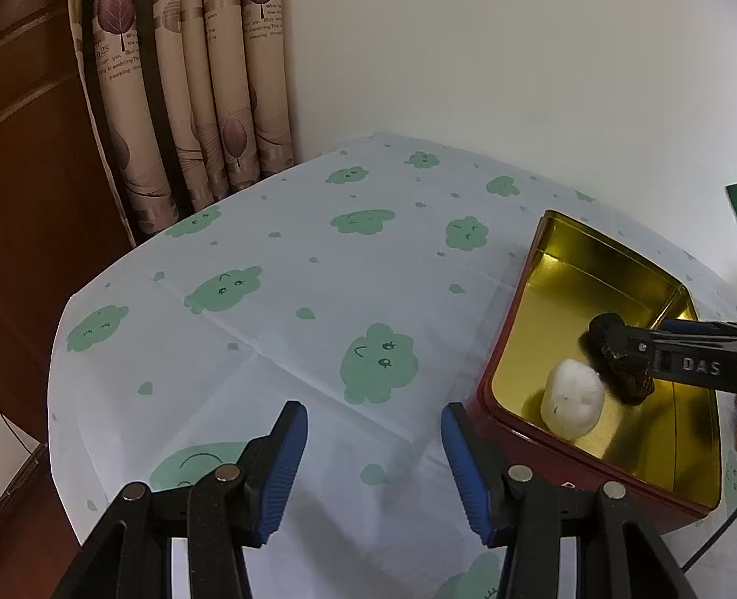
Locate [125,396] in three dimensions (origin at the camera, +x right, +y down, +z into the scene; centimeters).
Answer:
(-15.8, 6.0, 16.7)

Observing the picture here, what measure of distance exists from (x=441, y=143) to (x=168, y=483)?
0.587m

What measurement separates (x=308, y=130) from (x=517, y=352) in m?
0.677

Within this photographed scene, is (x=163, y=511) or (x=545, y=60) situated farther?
(x=545, y=60)

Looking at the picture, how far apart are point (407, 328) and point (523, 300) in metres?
0.109

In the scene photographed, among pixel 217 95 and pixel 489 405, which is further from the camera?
pixel 217 95

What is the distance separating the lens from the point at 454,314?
0.241 m

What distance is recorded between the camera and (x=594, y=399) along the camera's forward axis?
0.149 m

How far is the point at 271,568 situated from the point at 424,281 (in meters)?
0.226

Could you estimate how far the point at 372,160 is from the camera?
1.507ft

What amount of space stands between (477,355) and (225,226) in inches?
10.45

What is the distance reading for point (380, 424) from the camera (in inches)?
6.67

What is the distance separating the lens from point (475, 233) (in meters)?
0.327

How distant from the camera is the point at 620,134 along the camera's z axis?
1.102ft

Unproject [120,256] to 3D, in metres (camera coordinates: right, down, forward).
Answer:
(-0.471, -0.090, 0.498)

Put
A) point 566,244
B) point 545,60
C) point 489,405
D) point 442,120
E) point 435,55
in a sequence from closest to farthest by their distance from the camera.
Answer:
1. point 489,405
2. point 566,244
3. point 545,60
4. point 435,55
5. point 442,120

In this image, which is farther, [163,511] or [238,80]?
[238,80]

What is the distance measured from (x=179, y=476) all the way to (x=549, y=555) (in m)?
0.170

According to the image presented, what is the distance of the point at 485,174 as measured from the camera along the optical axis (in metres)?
0.443

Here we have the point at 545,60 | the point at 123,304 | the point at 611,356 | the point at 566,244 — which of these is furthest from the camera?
the point at 545,60

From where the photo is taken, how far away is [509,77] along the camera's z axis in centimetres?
39.2

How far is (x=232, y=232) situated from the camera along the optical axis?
0.303 metres

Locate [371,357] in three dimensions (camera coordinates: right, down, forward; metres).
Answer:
(0.002, 0.036, 0.205)
